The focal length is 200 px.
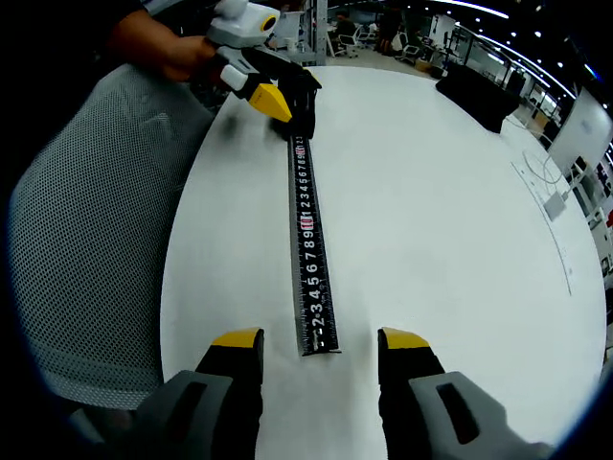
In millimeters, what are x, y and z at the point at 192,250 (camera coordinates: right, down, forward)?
(-117, 15, 170)

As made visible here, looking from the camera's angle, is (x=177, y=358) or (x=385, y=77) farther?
(x=385, y=77)

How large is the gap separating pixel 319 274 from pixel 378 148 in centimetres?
18.5

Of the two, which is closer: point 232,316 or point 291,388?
point 291,388

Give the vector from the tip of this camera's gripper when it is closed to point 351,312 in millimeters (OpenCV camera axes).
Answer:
(24, -3, 19)

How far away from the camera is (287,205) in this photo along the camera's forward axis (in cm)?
19.2

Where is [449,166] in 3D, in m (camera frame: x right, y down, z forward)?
(0.188, -0.096, 0.225)

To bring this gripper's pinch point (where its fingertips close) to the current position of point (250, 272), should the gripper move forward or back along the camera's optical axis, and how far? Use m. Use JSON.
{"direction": "forward", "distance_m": 0.035}

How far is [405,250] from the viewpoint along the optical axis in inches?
6.61

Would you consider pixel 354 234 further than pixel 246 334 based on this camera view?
Yes

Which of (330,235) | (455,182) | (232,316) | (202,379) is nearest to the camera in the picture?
(202,379)

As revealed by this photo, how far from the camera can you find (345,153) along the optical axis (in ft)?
0.750

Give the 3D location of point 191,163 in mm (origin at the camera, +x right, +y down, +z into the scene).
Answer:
(-186, -108, 253)

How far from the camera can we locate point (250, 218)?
0.186 meters

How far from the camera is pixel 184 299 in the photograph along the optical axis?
14.7 centimetres

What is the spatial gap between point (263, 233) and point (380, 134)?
21.1cm

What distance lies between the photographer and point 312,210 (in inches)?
6.87

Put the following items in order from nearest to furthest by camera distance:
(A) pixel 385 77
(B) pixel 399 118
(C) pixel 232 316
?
(C) pixel 232 316
(B) pixel 399 118
(A) pixel 385 77

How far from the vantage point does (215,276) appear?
158 mm

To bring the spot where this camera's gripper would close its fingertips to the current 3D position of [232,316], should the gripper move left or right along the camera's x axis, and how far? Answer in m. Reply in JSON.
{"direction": "left", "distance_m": 0.069}

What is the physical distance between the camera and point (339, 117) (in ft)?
0.898

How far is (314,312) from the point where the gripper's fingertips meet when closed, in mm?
11

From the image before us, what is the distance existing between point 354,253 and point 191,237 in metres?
0.158

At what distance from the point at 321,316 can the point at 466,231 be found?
0.178 meters

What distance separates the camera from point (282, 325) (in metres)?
0.140

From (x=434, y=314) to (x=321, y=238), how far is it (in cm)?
11.6

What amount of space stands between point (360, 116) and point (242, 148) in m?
0.186
